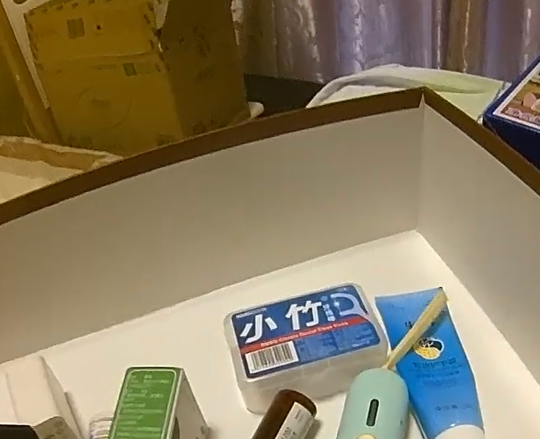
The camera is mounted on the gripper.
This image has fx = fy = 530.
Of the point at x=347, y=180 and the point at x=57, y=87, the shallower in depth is the point at x=347, y=180.
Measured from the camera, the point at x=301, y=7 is 157.2 centimeters away.
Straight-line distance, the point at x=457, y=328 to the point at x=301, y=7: 144.8 centimeters.
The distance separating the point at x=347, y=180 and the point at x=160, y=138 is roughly 82.7 centimeters.
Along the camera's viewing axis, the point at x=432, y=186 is 35.0 centimeters out.
